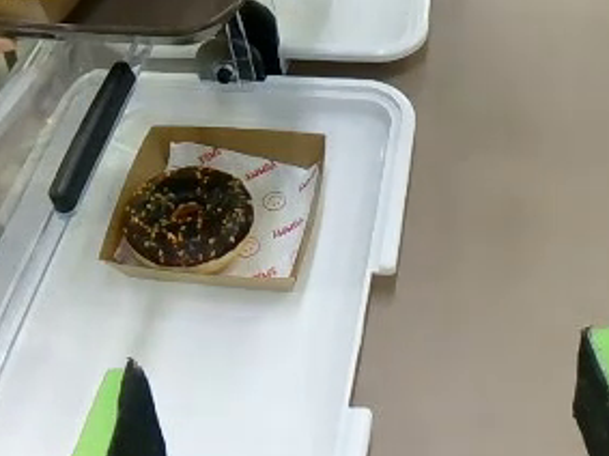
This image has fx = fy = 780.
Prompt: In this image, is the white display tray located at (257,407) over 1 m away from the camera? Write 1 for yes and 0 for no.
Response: 0

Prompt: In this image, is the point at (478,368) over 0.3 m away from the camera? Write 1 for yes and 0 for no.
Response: 1

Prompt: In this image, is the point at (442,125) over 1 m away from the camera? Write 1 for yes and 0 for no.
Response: 0

